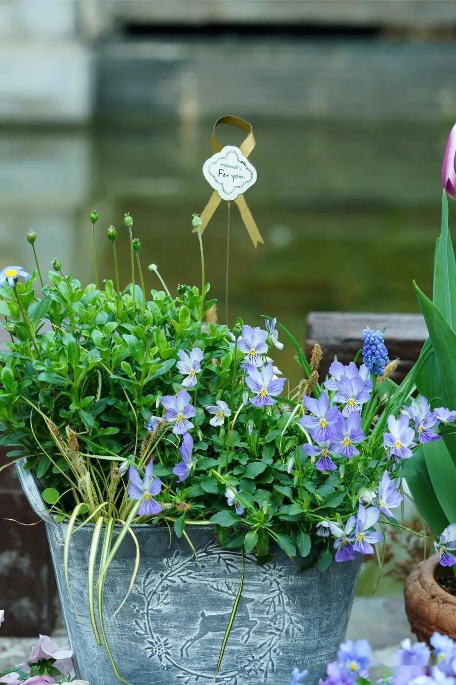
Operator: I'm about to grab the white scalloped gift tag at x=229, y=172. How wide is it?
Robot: About 3.8 centimetres, judging by the image.
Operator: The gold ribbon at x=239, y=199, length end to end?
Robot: I'd guess 10.8 centimetres.
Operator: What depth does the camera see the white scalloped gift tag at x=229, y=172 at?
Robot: The depth is 104.0 centimetres.
